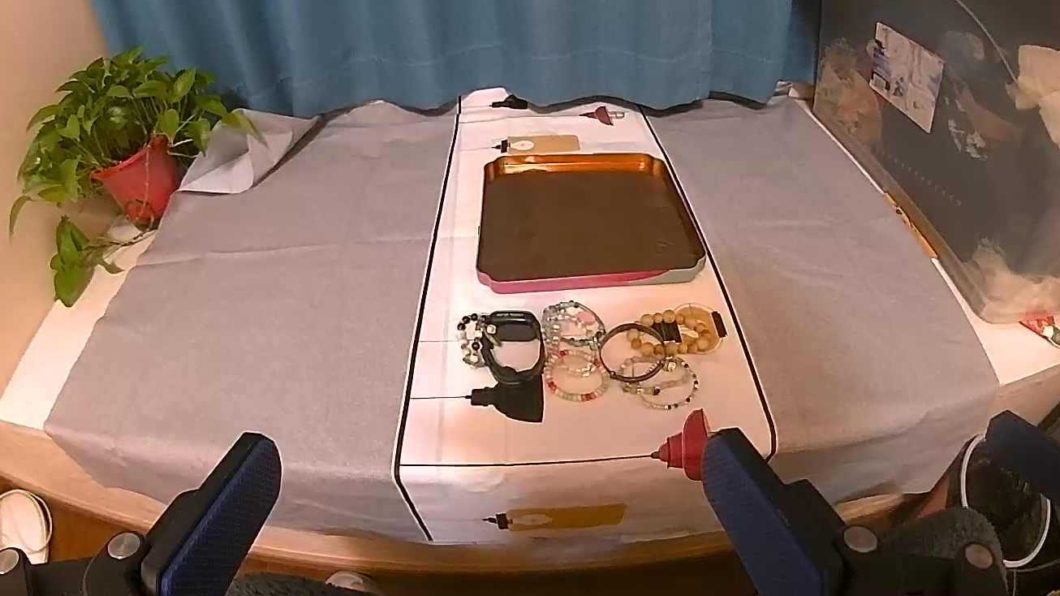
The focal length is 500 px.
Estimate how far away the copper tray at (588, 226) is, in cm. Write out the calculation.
Real size ~ 26.7 cm
Edge pixels: (478, 226), (691, 212)
Size in the image = sqrt((691 - 478)**2 + (226 - 212)**2) = 213 px
Distance from the camera = focal length * real size / size in the image = 500 * 26.7 / 213 = 62.7 cm
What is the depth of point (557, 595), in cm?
74.6
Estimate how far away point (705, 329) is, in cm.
45.9
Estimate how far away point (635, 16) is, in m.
0.679
